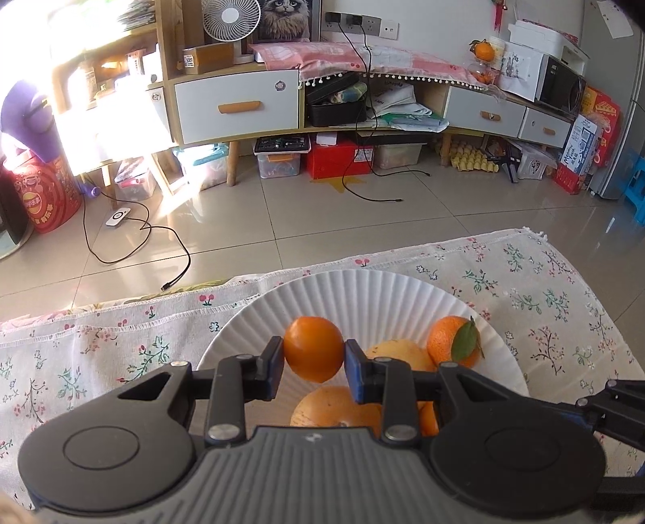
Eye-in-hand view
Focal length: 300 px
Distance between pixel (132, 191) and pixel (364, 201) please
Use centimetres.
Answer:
79.3 cm
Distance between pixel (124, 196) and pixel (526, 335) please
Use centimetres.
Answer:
113.3 cm
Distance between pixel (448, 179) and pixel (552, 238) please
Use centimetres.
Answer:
50.2 cm
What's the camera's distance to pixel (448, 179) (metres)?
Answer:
1.078 m
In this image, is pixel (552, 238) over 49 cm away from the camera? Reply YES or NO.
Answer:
YES
